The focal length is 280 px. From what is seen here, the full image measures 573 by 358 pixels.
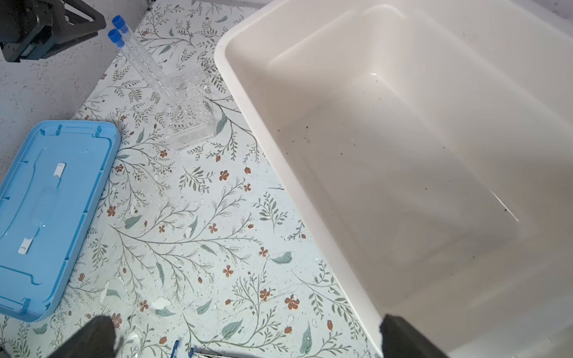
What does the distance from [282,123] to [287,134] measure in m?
0.019

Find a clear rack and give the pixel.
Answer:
(185, 111)

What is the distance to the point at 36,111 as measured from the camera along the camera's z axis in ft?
1.769

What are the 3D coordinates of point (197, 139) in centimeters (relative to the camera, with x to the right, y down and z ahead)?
(-15.5, -6.4, 46.5)

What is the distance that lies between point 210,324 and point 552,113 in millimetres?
401

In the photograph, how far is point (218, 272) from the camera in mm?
378

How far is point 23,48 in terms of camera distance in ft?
0.869

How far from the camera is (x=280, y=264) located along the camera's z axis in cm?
37.0

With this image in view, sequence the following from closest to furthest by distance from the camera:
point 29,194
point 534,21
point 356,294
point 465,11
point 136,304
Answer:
point 356,294 < point 534,21 < point 465,11 < point 136,304 < point 29,194

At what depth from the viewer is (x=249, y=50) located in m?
0.309

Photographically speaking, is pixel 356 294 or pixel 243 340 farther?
pixel 243 340

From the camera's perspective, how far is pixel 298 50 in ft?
1.129

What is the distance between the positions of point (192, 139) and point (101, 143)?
0.194m

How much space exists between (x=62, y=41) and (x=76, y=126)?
298 millimetres

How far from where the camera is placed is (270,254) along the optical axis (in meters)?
0.376

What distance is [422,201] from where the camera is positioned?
36.9 cm

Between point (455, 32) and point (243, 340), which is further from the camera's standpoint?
point (243, 340)

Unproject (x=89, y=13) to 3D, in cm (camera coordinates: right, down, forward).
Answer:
(-24.4, -19.3, 31.3)
